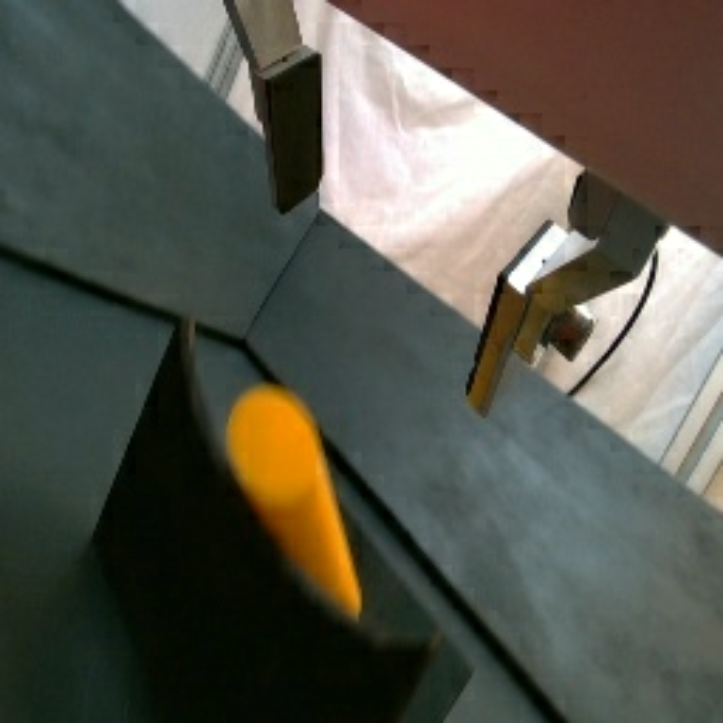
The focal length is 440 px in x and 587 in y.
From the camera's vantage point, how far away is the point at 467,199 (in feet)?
1.92

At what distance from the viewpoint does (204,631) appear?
0.13 meters

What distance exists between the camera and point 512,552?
331mm

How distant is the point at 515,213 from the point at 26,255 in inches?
19.56

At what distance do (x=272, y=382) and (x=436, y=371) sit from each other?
16.2cm

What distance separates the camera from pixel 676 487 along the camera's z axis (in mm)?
362

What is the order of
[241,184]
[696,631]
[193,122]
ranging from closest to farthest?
[696,631], [193,122], [241,184]

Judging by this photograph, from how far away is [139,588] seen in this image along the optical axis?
0.501 ft

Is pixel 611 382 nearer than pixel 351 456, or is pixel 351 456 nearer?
pixel 351 456

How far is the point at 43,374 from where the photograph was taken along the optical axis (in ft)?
0.75

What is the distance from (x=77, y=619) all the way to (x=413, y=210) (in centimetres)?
56.2

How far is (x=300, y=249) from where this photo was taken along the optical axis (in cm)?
55.6

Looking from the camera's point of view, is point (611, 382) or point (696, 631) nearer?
point (696, 631)

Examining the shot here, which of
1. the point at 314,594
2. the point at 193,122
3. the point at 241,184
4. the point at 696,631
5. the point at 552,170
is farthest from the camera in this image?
the point at 552,170

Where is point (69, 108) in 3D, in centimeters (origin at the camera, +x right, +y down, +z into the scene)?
(-21.9, -14.9, 33.8)

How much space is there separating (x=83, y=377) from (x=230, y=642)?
0.583ft

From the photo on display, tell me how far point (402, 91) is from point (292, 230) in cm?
28.1

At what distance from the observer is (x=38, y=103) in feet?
1.05

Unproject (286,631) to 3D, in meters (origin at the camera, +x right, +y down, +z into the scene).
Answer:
(-0.018, 0.053, 0.117)

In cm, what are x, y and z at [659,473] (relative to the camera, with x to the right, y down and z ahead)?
(25.9, 6.9, 37.0)

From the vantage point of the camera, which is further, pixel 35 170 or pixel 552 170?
pixel 552 170

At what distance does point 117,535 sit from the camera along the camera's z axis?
164 millimetres

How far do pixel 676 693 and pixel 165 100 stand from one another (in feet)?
1.75
